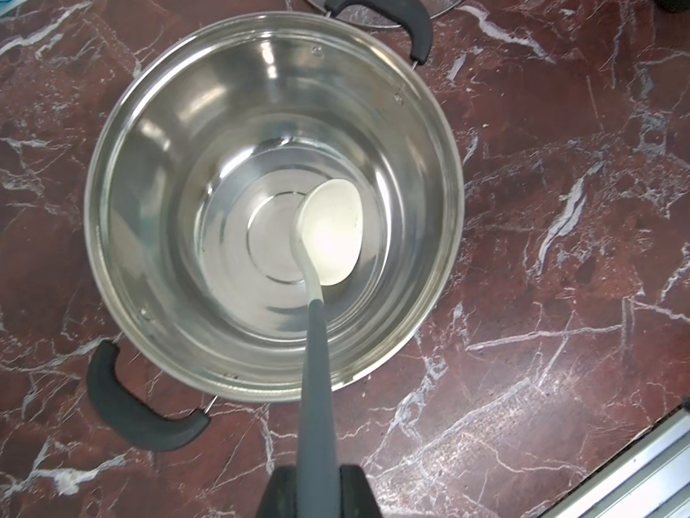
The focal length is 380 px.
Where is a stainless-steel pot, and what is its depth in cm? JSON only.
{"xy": [280, 102], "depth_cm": 33.5}
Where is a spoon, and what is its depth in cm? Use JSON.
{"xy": [325, 236], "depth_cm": 29.7}
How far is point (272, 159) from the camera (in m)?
0.38
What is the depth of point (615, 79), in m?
0.39
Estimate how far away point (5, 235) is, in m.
0.39
